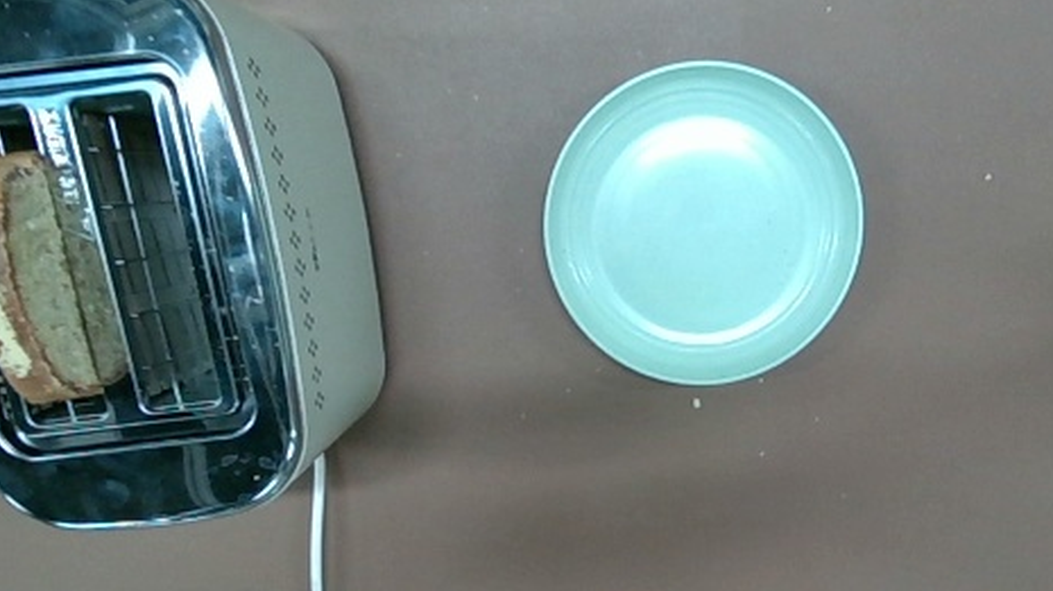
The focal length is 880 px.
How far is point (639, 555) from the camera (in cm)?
62.0
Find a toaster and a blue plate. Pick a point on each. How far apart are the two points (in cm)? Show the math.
Toaster: pixel (186, 121), depth ~ 37.0 cm
Blue plate: pixel (705, 200), depth ~ 55.8 cm
Difference across the image ~ 23.4 cm
Depth difference = 55.8 - 37.0 = 18.8 cm
Total distance = sqrt(difference across the image**2 + depth difference**2) = sqrt(23.4**2 + 18.8**2) = 30.0 cm
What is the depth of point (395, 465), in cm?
59.9
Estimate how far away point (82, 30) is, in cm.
35.8
